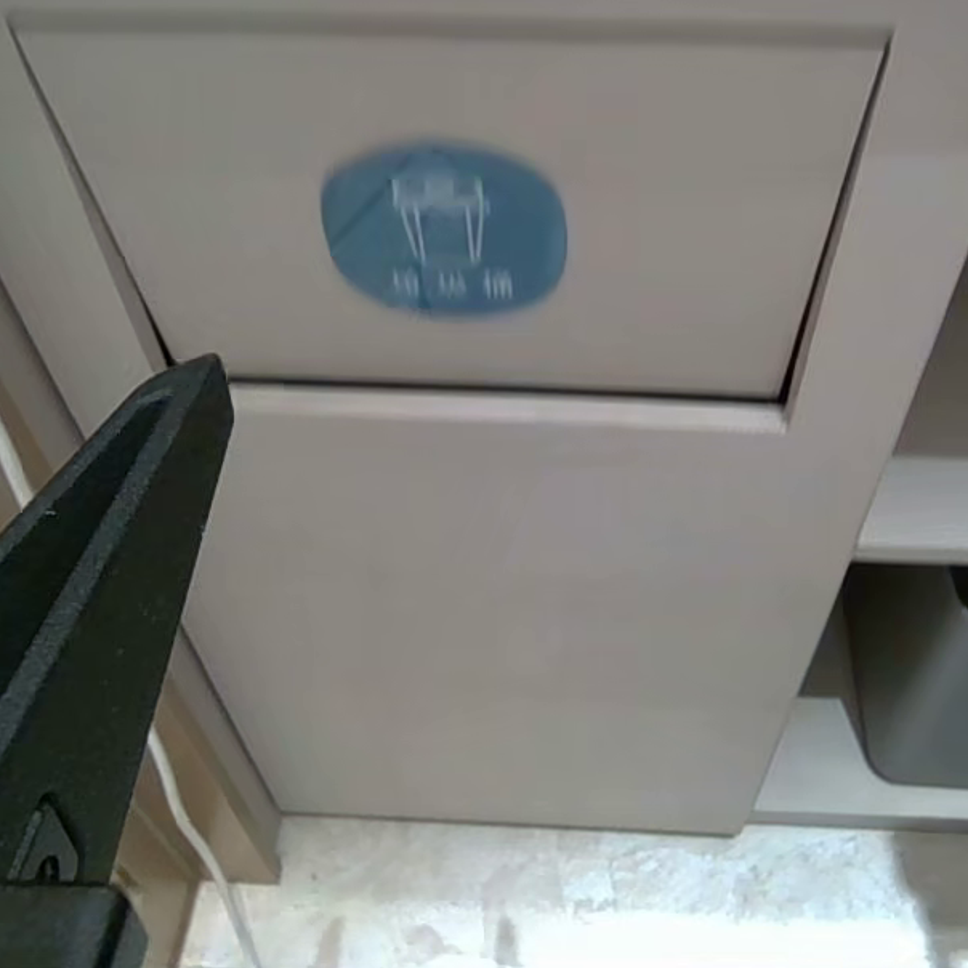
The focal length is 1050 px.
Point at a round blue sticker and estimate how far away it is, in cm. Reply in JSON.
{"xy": [439, 209], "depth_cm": 41.3}
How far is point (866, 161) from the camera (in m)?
0.377
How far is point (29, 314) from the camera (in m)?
0.457
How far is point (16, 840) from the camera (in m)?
0.072
